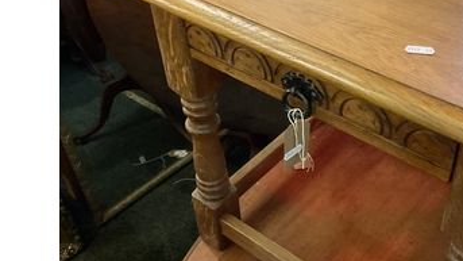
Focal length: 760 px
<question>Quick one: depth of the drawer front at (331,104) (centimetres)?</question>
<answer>~78.5 cm</answer>
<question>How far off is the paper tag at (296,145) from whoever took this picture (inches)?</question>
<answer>~33.2 in</answer>
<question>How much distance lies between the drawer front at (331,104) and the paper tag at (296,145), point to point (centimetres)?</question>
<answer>~8.3 cm</answer>
